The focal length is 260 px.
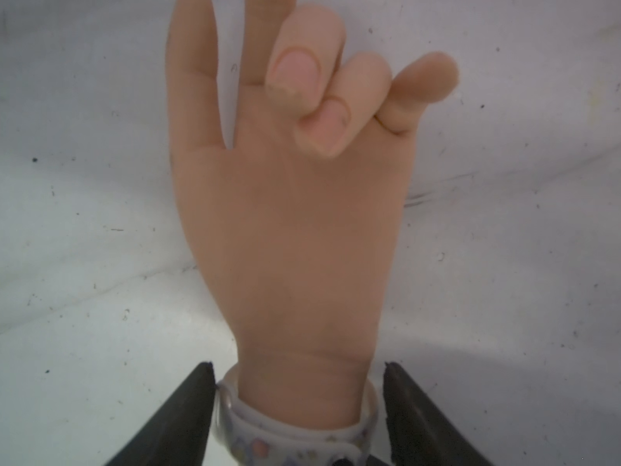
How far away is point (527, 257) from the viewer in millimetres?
132

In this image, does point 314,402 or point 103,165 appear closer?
point 314,402

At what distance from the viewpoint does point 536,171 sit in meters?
0.127

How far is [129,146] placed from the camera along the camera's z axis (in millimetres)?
118

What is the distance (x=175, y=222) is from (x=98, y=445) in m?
0.122

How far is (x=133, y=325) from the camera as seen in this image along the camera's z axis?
12.9 cm

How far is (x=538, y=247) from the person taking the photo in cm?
13.2

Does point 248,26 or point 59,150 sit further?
point 59,150

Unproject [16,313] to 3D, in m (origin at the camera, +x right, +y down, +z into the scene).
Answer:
(-0.147, 0.038, 0.125)

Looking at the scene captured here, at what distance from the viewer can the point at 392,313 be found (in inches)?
5.26

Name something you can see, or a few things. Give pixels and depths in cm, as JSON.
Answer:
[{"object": "white watch", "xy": [290, 441], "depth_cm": 8.4}]

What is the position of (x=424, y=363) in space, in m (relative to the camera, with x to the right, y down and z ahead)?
(0.058, 0.063, 0.138)

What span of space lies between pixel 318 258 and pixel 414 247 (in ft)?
0.204

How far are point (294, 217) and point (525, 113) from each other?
11.9 cm

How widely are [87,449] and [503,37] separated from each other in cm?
28.0

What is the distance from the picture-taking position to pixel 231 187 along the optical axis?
0.089 metres

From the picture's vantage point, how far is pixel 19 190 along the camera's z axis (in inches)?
4.64

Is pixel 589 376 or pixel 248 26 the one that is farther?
pixel 589 376
